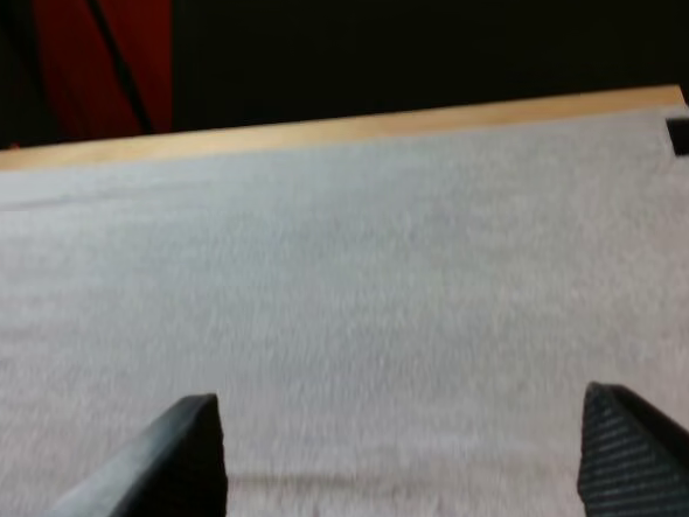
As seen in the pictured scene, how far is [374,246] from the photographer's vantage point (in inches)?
24.73

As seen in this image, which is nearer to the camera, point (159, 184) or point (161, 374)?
point (161, 374)

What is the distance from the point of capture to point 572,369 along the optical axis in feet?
1.56

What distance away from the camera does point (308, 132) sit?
0.82m

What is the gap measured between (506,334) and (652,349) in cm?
9.8

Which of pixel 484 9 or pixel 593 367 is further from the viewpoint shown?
pixel 484 9

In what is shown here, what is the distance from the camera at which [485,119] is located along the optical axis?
29.91 inches

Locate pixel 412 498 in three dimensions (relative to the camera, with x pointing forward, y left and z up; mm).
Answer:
(424, -41, -145)

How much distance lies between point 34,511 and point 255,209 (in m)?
0.34

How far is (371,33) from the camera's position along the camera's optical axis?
1036 millimetres

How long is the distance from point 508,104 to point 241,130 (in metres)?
0.32

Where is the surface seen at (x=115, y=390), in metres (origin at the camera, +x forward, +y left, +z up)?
(0.567, 0.181, -0.104)

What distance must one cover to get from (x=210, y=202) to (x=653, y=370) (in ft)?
1.53

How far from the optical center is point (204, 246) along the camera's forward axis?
0.69 m

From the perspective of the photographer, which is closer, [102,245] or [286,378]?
[286,378]

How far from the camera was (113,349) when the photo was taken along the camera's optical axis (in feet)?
1.99

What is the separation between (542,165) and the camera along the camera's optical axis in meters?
0.67

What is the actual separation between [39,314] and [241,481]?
0.32 meters

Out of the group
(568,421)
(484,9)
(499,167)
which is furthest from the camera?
(484,9)

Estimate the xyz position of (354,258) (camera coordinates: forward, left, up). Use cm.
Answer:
(62.1, -0.9, 0.0)

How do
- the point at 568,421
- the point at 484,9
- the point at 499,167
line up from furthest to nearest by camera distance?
the point at 484,9 → the point at 499,167 → the point at 568,421

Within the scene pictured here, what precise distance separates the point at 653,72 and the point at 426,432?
69.0 cm

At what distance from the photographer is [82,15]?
1330 millimetres
